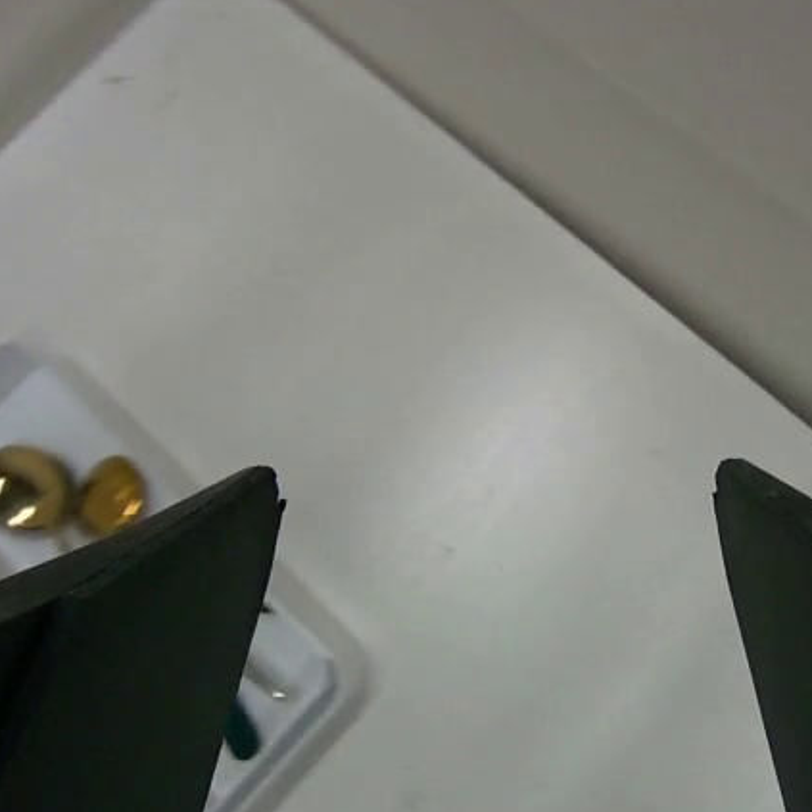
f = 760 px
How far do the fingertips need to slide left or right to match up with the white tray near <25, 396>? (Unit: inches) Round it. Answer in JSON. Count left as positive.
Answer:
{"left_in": 11}
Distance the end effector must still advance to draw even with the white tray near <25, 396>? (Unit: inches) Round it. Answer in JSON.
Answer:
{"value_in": 8}
